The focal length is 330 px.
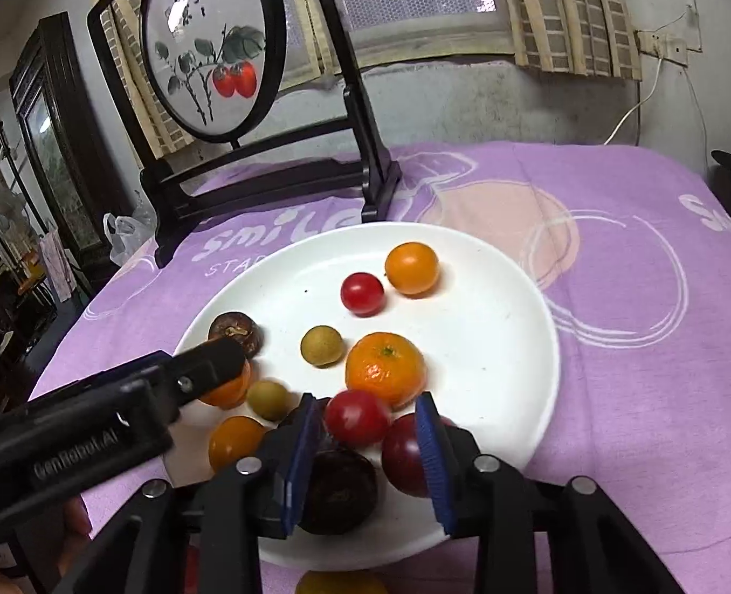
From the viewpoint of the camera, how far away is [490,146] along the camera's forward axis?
40.0cm

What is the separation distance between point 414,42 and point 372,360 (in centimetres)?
91.6

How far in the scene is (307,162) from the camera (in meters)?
0.376

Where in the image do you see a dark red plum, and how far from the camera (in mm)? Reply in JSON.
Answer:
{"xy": [406, 460], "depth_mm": 121}

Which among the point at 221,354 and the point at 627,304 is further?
the point at 627,304

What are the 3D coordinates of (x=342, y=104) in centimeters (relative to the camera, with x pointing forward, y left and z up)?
(87.0, 7.1, 57.5)

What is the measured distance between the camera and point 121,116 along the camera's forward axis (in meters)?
0.339

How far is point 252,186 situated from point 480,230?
0.980ft

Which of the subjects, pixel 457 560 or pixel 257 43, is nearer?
pixel 457 560

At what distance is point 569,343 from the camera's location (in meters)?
0.177

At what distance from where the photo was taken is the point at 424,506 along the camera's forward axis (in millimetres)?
126

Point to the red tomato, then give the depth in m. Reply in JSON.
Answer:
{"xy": [357, 418], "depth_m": 0.134}

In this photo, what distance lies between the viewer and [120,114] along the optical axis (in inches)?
13.23

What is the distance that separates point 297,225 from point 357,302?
0.602 ft

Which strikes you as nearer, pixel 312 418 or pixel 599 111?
pixel 312 418

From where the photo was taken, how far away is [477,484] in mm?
69

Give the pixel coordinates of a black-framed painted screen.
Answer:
(206,53)

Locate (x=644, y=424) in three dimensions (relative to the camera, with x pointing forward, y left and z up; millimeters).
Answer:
(122, -152, -66)

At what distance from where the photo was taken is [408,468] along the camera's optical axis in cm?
12.0

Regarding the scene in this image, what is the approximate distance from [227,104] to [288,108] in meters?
0.691
